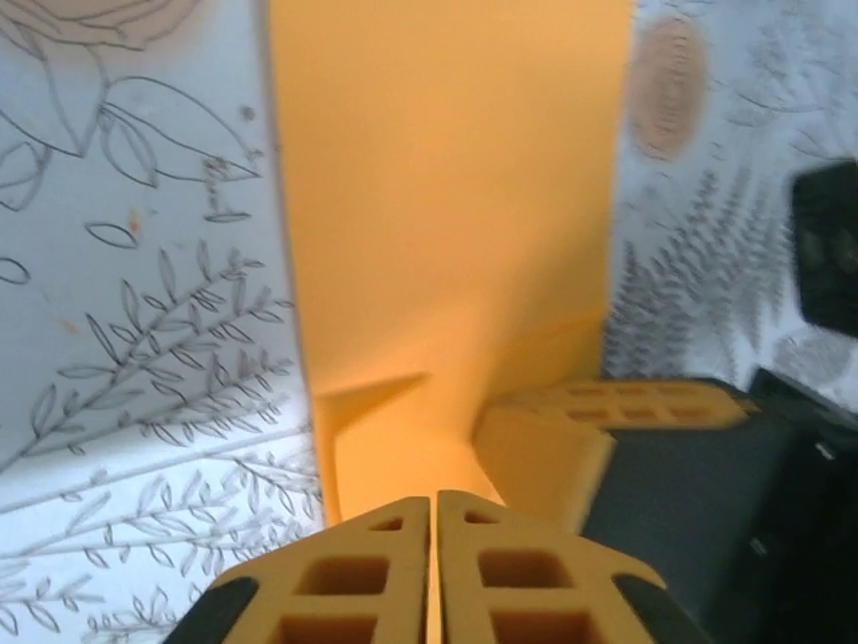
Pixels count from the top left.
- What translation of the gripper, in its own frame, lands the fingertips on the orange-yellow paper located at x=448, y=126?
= right: 0.003 m, up: 0.061 m and forward: 0.055 m
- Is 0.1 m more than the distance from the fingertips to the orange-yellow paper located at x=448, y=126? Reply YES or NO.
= YES
